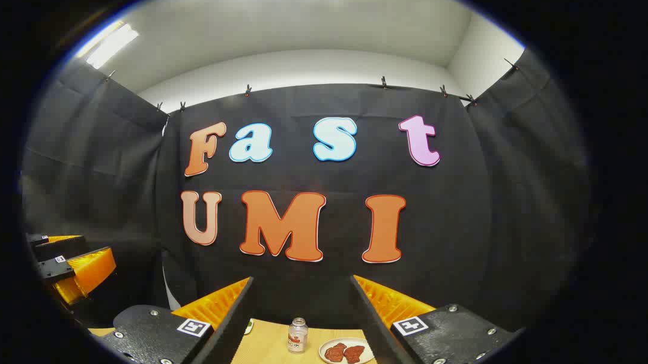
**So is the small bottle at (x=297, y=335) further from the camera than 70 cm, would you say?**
No

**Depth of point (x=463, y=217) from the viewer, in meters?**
Around 0.667 m

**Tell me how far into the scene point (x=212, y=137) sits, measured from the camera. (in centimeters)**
Around 85.9 cm

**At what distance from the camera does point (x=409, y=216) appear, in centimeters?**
Around 70.0 cm

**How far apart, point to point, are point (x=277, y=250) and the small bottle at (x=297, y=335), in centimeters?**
Around 39.7 cm

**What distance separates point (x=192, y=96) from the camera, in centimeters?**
Around 103.5 cm

